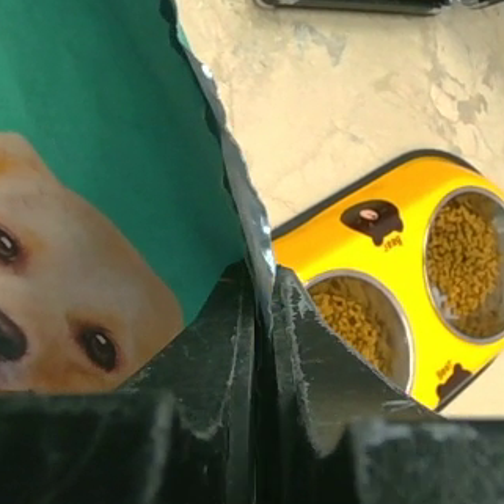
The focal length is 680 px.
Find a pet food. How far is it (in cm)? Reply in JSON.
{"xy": [465, 278], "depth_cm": 62.6}
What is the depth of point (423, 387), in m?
0.549
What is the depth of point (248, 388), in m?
0.089
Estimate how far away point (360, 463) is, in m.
0.033
